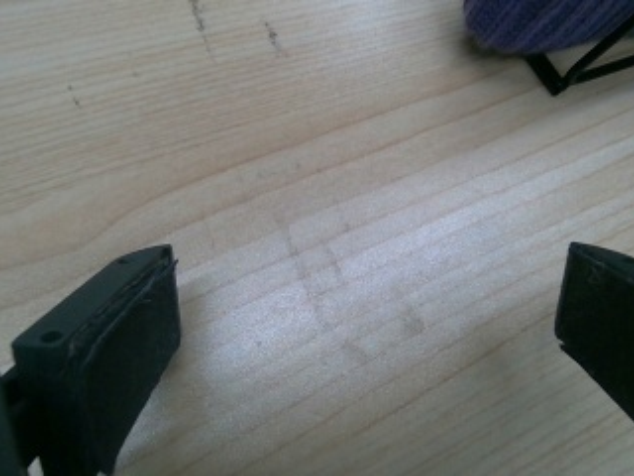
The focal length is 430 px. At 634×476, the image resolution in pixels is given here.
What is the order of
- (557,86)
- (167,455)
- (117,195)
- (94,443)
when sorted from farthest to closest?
(557,86) > (117,195) > (167,455) > (94,443)

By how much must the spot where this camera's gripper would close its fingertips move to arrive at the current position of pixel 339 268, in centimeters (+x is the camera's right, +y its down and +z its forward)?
(-0.5, 0.1, 0.3)

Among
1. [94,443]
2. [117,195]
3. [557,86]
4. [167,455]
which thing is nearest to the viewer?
[94,443]

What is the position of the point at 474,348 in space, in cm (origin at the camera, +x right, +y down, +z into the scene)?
(4.1, 2.8, 11.0)

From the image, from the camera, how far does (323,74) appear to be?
13.9 centimetres

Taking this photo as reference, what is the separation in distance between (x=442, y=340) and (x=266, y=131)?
78mm

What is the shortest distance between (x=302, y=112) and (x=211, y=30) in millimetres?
44

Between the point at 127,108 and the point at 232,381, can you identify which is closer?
the point at 232,381

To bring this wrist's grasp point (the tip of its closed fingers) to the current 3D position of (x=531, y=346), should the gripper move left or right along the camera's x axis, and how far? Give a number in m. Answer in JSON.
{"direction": "right", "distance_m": 0.045}

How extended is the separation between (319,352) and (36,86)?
116 millimetres

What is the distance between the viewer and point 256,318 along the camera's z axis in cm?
11.0

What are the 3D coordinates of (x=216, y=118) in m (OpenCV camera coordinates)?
(-0.030, -0.036, 0.131)

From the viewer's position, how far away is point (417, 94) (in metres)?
0.14

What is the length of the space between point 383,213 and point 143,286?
0.229ft

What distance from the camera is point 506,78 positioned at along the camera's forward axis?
0.473 ft

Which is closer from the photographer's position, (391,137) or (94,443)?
(94,443)

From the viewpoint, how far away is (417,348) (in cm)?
11.0

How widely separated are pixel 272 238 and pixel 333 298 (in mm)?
23

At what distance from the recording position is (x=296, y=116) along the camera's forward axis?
0.436ft

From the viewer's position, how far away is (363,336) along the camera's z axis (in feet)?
0.36

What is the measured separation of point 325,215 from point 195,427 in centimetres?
6.3

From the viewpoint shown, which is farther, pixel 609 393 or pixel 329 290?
pixel 329 290

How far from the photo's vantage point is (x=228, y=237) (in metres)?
0.12

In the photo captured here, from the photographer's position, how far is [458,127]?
13.5cm

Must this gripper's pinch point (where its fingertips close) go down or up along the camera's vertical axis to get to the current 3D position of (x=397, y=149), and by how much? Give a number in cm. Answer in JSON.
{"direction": "up", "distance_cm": 3.4}

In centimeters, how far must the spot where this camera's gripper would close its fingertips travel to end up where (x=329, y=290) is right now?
1.0

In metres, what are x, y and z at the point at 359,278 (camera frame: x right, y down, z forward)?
(0.011, 0.011, 0.115)
